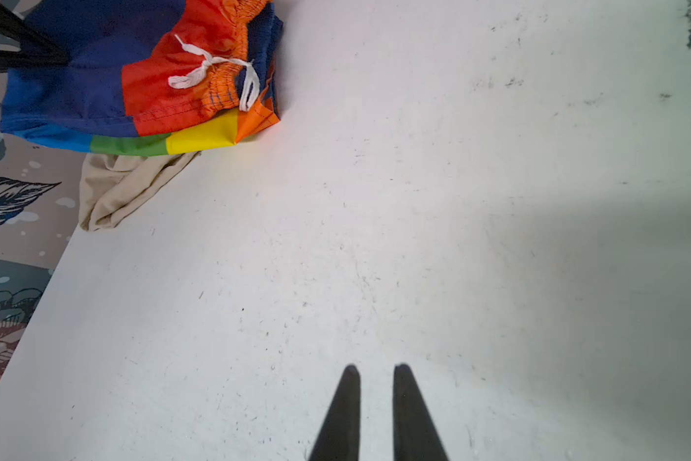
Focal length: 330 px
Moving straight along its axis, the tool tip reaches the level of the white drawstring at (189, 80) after 30.1 centimetres.
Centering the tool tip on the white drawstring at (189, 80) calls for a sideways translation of 19.3 centimetres left.
